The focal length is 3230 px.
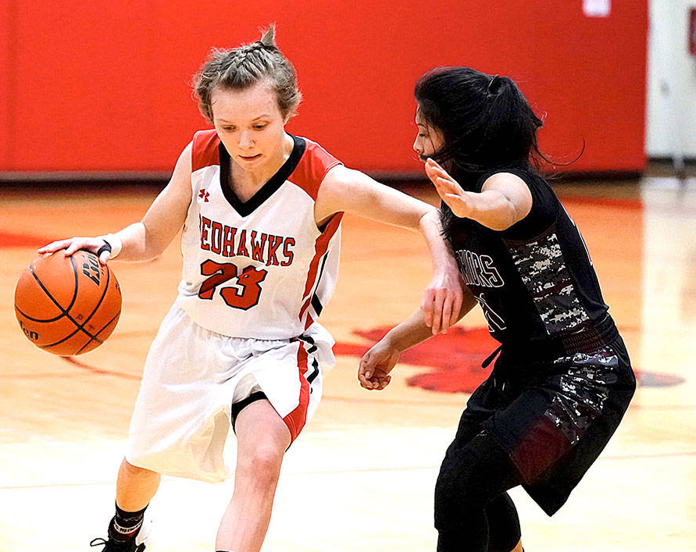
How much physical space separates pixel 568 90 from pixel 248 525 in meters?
27.8

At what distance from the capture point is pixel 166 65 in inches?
1180

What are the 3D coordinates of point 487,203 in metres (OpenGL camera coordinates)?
(0.26, 0.13, -5.97)

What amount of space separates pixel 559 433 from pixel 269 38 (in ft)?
4.00

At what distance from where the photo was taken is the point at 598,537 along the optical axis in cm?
869

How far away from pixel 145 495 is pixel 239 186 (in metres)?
0.81

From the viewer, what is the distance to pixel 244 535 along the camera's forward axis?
635 cm

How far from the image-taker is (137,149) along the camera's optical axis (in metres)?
29.9

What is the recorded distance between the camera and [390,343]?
6659mm

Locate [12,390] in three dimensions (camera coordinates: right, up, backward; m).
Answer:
(-1.29, -0.44, -12.41)

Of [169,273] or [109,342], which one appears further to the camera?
[169,273]

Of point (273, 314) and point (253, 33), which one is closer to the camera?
point (273, 314)

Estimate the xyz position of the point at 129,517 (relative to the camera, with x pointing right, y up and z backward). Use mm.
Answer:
(-493, -544, -7278)

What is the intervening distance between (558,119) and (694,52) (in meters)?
4.43

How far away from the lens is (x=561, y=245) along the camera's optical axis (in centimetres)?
634

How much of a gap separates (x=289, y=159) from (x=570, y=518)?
251cm

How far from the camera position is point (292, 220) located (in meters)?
6.83

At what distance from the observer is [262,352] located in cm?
684

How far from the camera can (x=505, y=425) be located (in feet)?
20.3

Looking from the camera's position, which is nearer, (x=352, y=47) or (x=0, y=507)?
(x=0, y=507)

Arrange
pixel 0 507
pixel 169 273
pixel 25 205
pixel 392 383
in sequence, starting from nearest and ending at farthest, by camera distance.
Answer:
1. pixel 0 507
2. pixel 392 383
3. pixel 169 273
4. pixel 25 205

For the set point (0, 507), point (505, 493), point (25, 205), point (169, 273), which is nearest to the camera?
point (505, 493)

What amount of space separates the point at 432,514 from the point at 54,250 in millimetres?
2355
